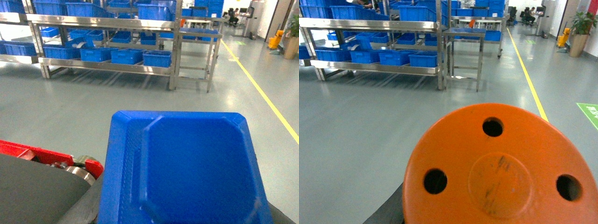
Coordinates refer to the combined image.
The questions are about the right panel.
Order point column 429, row 192 and point column 435, row 59 by distance to the camera: which is closest?
Answer: Point column 429, row 192.
Order point column 520, row 202 and point column 316, row 52 by distance to the camera: which is closest?
Answer: Point column 520, row 202.
Order point column 431, row 22 and the orange cap at column 500, row 172 by distance to the camera: which is closest?
Answer: The orange cap at column 500, row 172.
What's the depth of point column 539, row 138 in this frame?
Answer: ~76 mm.
please estimate depth for point column 499, row 143
Answer: ~77 mm.
